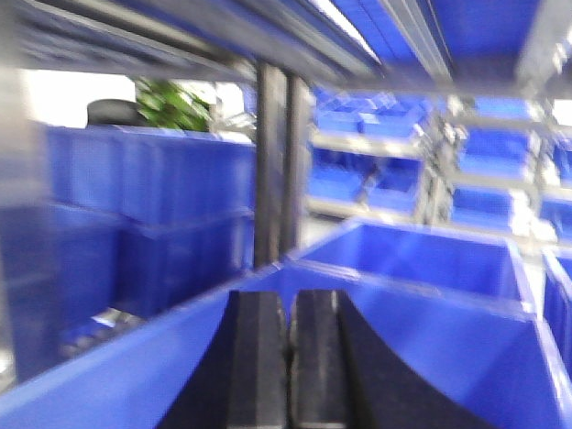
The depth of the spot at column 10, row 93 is 35.5 cm.
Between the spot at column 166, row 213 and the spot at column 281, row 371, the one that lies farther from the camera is the spot at column 166, row 213.
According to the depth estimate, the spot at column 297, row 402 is 8.3 cm from the camera.
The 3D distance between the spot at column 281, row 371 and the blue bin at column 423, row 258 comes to 98.2 cm.
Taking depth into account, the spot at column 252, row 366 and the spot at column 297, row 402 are 1.1 cm apart.
